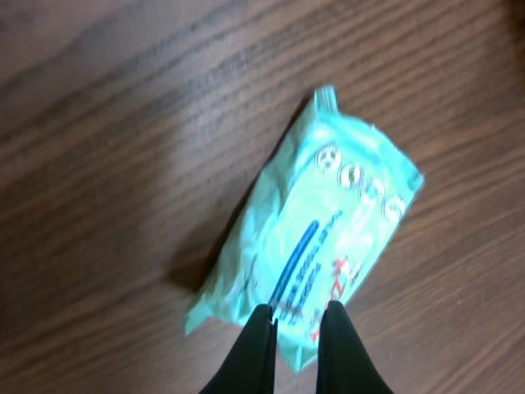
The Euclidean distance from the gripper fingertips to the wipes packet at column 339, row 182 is 8.5 centimetres.
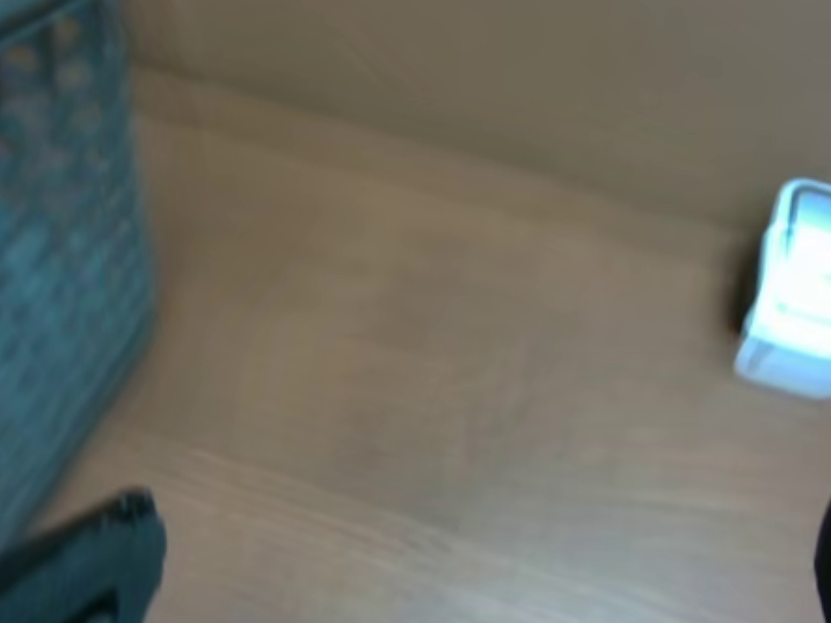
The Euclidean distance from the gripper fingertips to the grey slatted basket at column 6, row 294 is 25.2 centimetres.
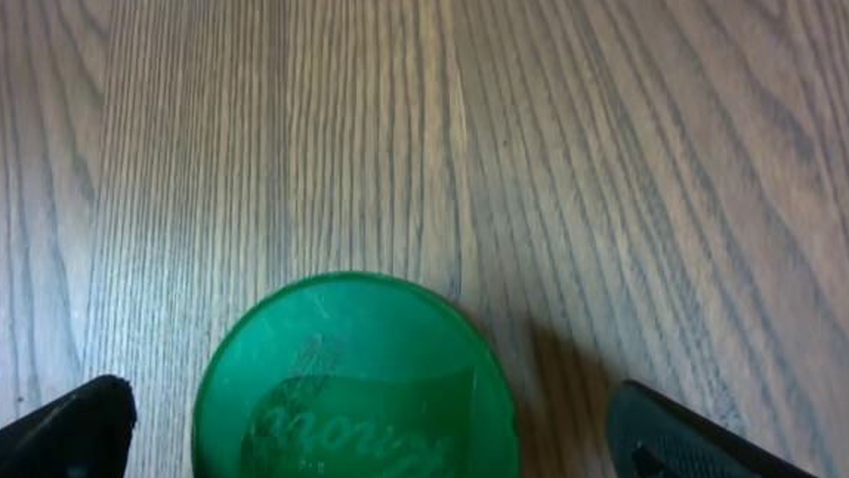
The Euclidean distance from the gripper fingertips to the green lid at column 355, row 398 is 0.9 centimetres.
